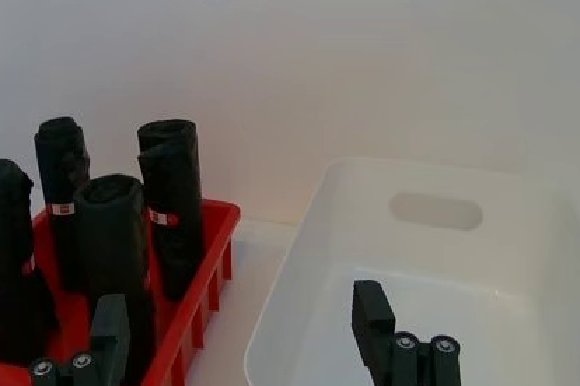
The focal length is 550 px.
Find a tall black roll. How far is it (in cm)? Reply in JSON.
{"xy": [109, 202], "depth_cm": 33.4}
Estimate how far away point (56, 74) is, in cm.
62.6
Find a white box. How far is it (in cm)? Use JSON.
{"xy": [484, 258], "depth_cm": 48.3}
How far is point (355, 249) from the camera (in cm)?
51.7
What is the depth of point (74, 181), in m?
0.45
